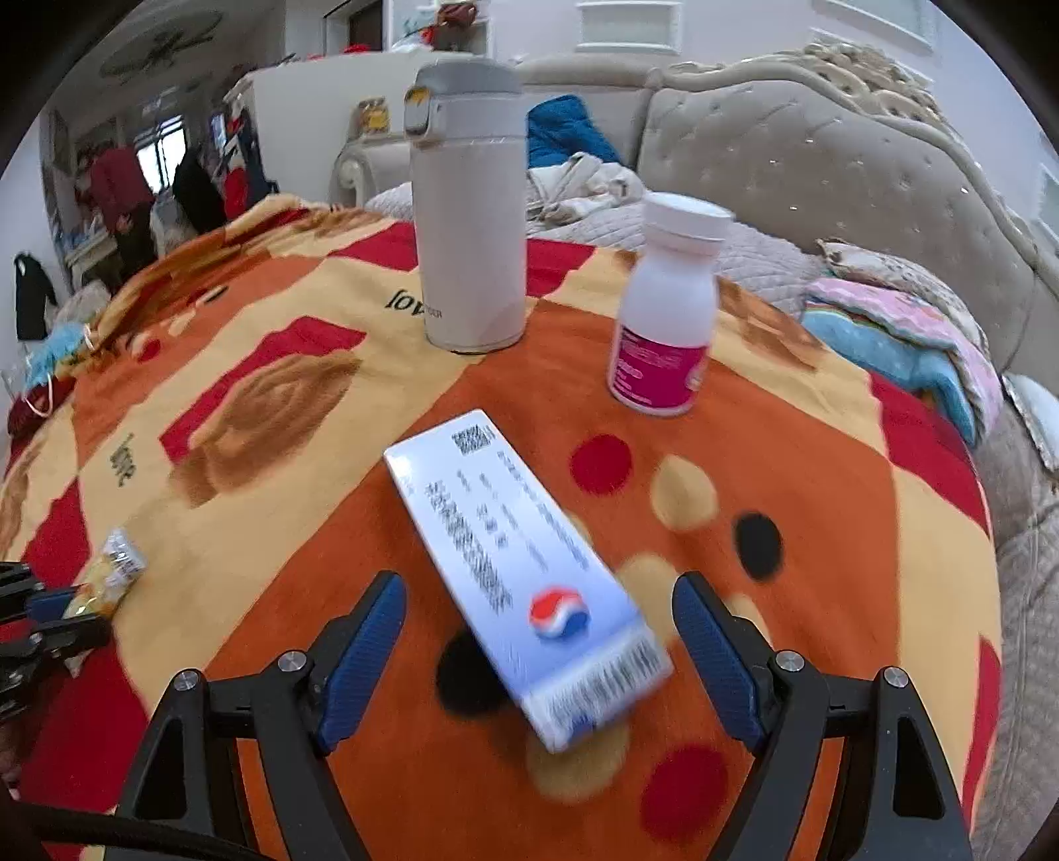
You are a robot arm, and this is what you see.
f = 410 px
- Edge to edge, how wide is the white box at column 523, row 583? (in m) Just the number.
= 0.045
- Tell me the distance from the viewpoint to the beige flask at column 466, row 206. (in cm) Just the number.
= 17.2
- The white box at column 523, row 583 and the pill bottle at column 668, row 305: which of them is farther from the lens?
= pill bottle
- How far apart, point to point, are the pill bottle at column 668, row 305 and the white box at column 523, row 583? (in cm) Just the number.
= 13.3
